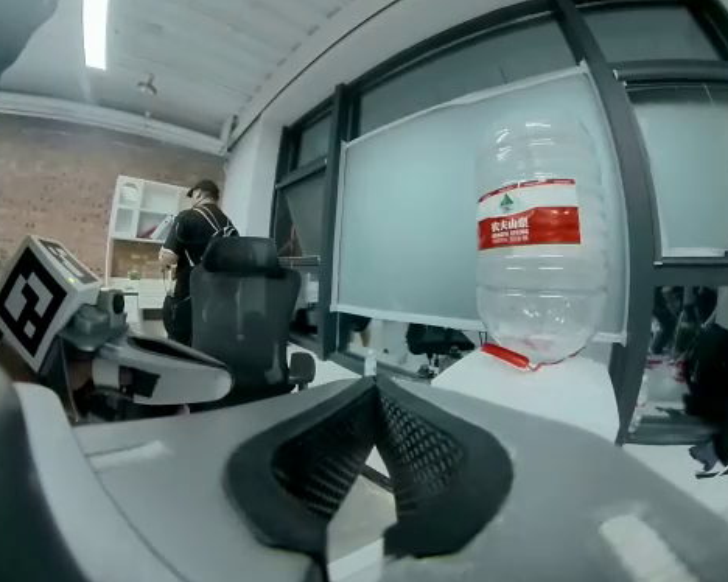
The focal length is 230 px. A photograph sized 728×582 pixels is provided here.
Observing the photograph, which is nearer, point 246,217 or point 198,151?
point 246,217

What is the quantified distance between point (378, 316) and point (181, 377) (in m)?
1.259

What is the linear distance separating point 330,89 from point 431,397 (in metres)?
2.235

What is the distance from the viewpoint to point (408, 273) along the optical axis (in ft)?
4.079

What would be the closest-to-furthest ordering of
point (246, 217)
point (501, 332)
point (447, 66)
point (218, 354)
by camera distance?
point (501, 332)
point (218, 354)
point (447, 66)
point (246, 217)

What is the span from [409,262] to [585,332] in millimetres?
982

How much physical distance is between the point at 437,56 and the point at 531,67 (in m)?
0.638

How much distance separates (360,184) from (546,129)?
131.0 cm

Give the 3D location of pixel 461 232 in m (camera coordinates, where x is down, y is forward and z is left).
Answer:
(-0.270, 1.027, -0.457)

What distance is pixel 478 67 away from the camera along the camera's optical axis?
898mm

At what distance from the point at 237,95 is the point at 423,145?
2124 millimetres

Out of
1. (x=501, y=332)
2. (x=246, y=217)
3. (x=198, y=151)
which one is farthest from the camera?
(x=198, y=151)

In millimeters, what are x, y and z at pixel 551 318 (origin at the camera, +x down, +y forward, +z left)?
(47, 290, -274)

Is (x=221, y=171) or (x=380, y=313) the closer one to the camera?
(x=380, y=313)

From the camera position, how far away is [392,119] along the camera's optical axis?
1.311m

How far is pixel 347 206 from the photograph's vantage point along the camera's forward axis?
1524 mm

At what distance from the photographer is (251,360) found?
0.963 metres

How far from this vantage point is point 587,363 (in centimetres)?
33.4

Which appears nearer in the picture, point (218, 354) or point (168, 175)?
point (218, 354)

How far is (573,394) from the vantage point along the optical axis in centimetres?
25.0

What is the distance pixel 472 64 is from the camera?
36.18 inches

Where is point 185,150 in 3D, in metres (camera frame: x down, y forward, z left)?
(-1.602, 2.146, 2.155)

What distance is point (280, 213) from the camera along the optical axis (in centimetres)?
210.5
